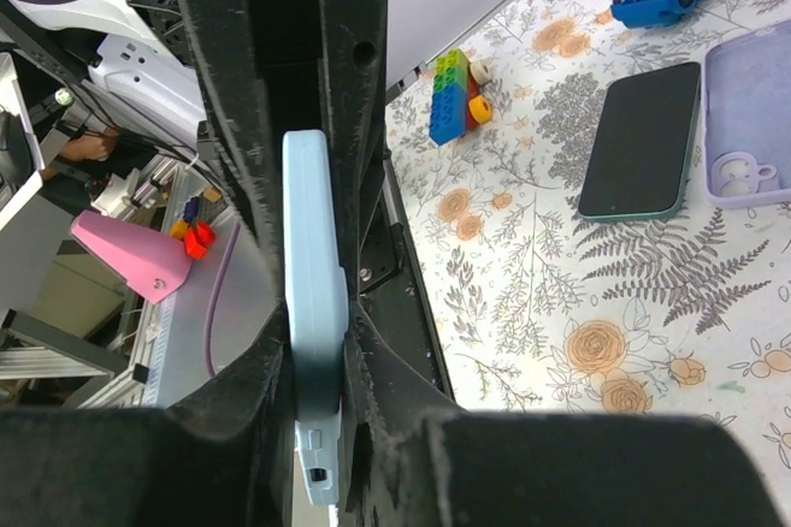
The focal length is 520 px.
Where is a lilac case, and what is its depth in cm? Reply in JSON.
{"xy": [766, 69], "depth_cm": 36.8}
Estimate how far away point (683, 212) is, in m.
0.364
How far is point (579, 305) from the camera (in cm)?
38.4
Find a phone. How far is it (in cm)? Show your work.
Location: (635, 181)
Edges: (597, 133), (688, 149)
Size in the image = sqrt((688 - 597)**2 + (149 - 133)**2) = 92 px
Physical size ~ 7.2 cm
Distance = focal length * physical size / size in the image = 520 * 7.2 / 92 = 40.7 cm
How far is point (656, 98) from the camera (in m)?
0.416
